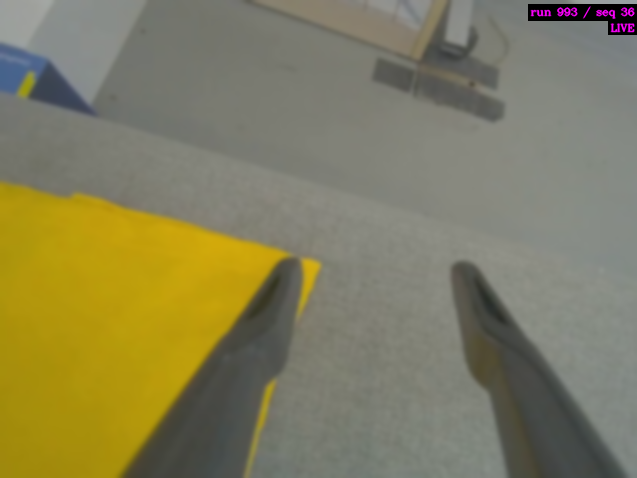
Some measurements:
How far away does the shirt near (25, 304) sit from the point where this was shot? The shirt near (25, 304) lies at roughly 20.1 cm from the camera.
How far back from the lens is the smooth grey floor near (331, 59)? The range from the camera to the smooth grey floor near (331, 59) is 66.5 cm.
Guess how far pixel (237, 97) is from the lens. The camera sees pixel (237, 97) at a depth of 64.1 cm.
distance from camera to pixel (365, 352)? The depth of pixel (365, 352) is 20.7 cm.
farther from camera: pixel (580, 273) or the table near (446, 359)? Comparing how far pixel (580, 273) and the table near (446, 359) are from the camera, the farther is pixel (580, 273).
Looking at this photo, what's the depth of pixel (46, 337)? The distance between the lens and pixel (46, 337) is 19.7 cm.
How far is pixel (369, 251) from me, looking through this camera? The camera's distance to pixel (369, 251) comes out to 22.9 cm.
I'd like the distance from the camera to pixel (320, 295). Pixel (320, 295) has a depth from the camera of 21.5 cm.
